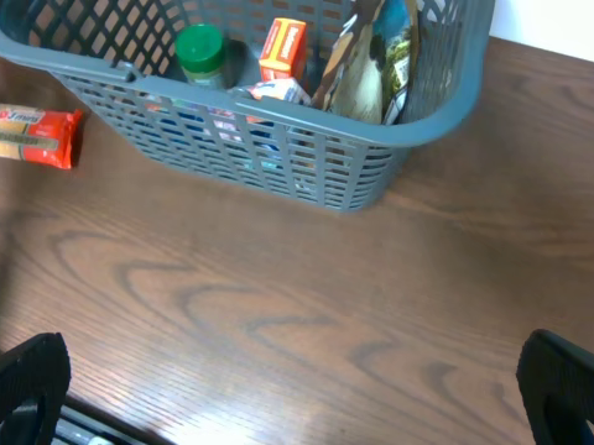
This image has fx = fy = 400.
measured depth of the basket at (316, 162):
15 inches
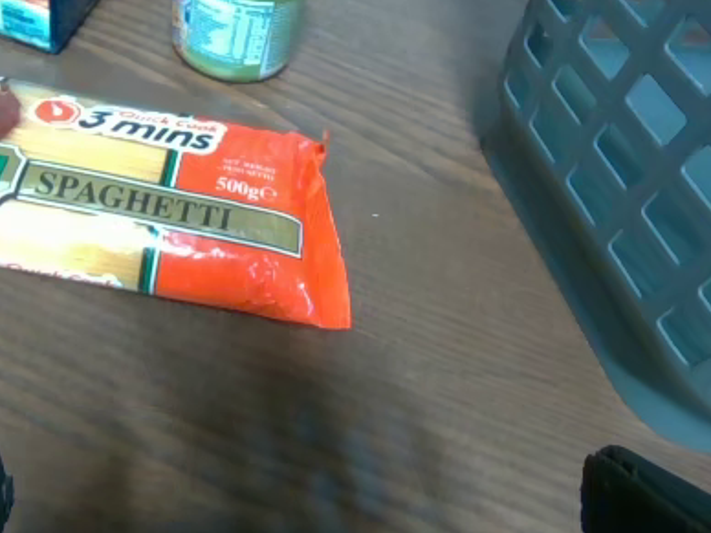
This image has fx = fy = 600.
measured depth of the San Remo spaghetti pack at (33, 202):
8 inches
